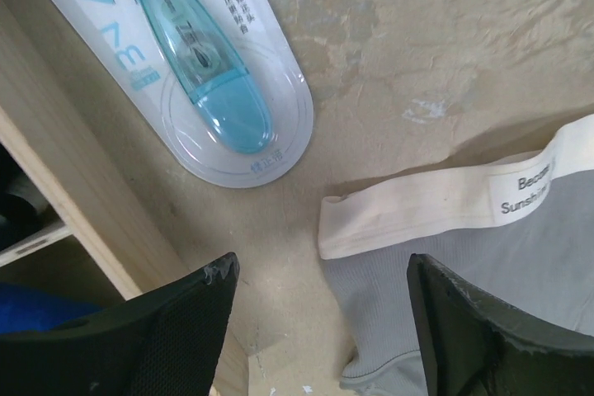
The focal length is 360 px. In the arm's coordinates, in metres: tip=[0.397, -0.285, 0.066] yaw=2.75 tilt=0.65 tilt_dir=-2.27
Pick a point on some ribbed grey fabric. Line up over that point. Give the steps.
Ribbed grey fabric: at (587, 264)
Where the gripper would land: (315, 229)
Offset right in the image ≈ 0.194 m
Offset up in the image ≈ -0.039 m
Image right, in the arm's axes = (cos(yaw), sin(yaw)) = (cos(2.75), sin(2.75)) = (-0.924, 0.382)
Image up, in the arm's axes = (-sin(yaw), cos(yaw)) = (-0.382, -0.924)
Move = offset right × image right + offset up × image up = 0.194 × (-0.924, 0.382) + (-0.039) × (-0.382, -0.924) = (-0.164, 0.110) m
New position = tip + move = (0.397, -0.285) + (-0.164, 0.110) = (0.233, -0.175) m
Distance to move = √((-0.164)² + 0.110²) = 0.197 m
Lined up already (within 0.02 m)? 0.197 ≥ 0.02, so no
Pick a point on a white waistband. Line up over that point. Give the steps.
White waistband: at (420, 205)
Where the gripper would land: (315, 229)
Offset right in the image ≈ 0.061 m
Offset up in the image ≈ 0.010 m
Image right, in the arm's axes = (cos(yaw), sin(yaw)) = (cos(2.75), sin(2.75)) = (-0.924, 0.382)
Image up, in the arm's axes = (-sin(yaw), cos(yaw)) = (-0.382, -0.924)
Move = offset right × image right + offset up × image up = 0.061 × (-0.924, 0.382) + 0.010 × (-0.382, -0.924) = (-0.060, 0.014) m
New position = tip + move = (0.397, -0.285) + (-0.060, 0.014) = (0.337, -0.271) m
Distance to move = √((-0.060)² + 0.014²) = 0.062 m
Lined up already (within 0.02 m)? 0.062 ≥ 0.02, so no
